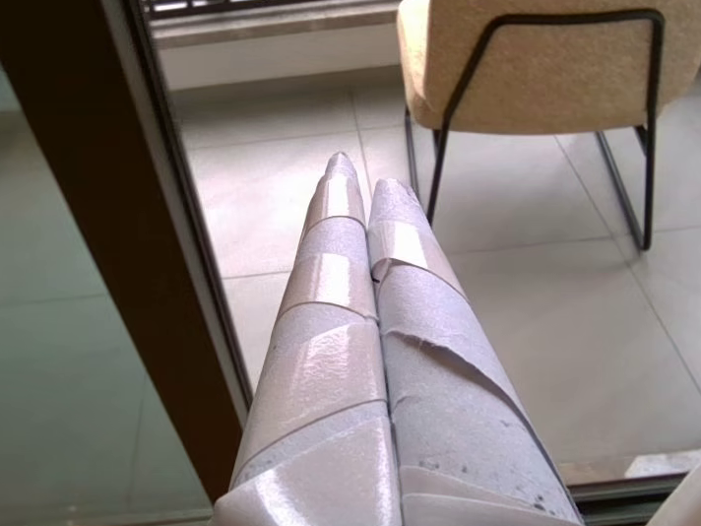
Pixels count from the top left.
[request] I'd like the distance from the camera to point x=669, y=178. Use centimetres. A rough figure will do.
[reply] 180 centimetres
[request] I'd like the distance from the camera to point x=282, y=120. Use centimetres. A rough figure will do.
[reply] 202 centimetres
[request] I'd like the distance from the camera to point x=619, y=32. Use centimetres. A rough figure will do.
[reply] 119 centimetres
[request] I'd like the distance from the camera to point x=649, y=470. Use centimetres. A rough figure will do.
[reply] 122 centimetres
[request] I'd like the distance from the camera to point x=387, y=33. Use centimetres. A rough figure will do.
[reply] 209 centimetres
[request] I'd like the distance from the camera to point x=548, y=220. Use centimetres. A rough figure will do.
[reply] 169 centimetres
